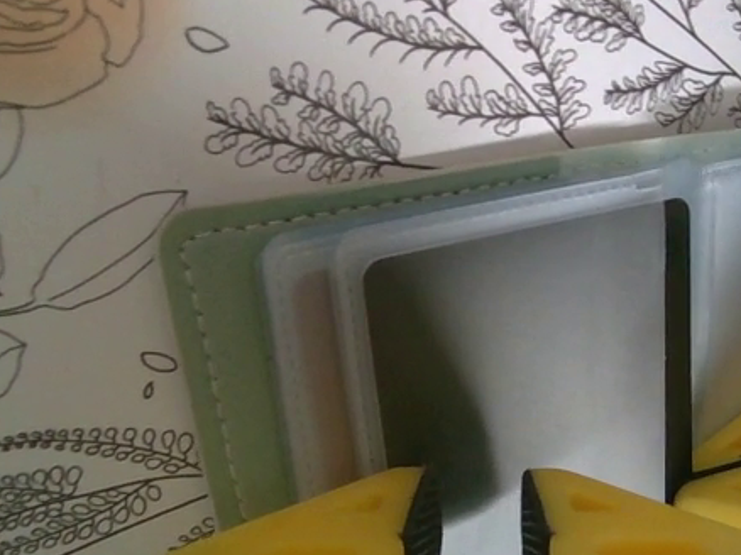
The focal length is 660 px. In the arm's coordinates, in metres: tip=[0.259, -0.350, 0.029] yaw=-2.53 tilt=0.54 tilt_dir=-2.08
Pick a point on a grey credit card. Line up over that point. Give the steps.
Grey credit card: at (526, 357)
Going straight down, the gripper lands at: (452, 472)
Offset right in the picture ≈ 0.012 m
Offset up in the picture ≈ 0.016 m
Picture right, in the arm's axes = (cos(yaw), sin(yaw)) = (cos(-2.53), sin(-2.53)) = (-0.819, -0.574)
Picture up, in the arm's axes = (-sin(yaw), cos(yaw)) = (0.574, -0.819)
Move = offset right × picture right + offset up × picture up = 0.012 × (-0.819, -0.574) + 0.016 × (0.574, -0.819) = (-0.001, -0.020) m
Target = tip + move = (0.259, -0.350) + (-0.001, -0.020) = (0.258, -0.370) m
Distance to move = √((-0.001)² + (-0.020)²) = 0.02002 m
Lined up to begin with (within 0.02 m)? 0.02002 ≥ 0.02, so no
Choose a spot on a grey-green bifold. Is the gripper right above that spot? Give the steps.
Grey-green bifold: at (224, 357)
Going straight down, the gripper lands at: (452, 472)
Offset right in the picture ≈ -0.031 m
Offset up in the picture ≈ 0.023 m
Picture right, in the arm's axes = (cos(yaw), sin(yaw)) = (cos(-2.53), sin(-2.53)) = (-0.819, -0.574)
Picture up, in the arm's axes = (-sin(yaw), cos(yaw)) = (0.574, -0.819)
Move = offset right × picture right + offset up × picture up = -0.031 × (-0.819, -0.574) + 0.023 × (0.574, -0.819) = (0.039, -0.001) m
Target = tip + move = (0.259, -0.350) + (0.039, -0.001) = (0.298, -0.351) m
Distance to move = √(0.039² + (-0.001)²) = 0.039 m
Lined up (within 0.02 m)? 0.039 ≥ 0.02, so no
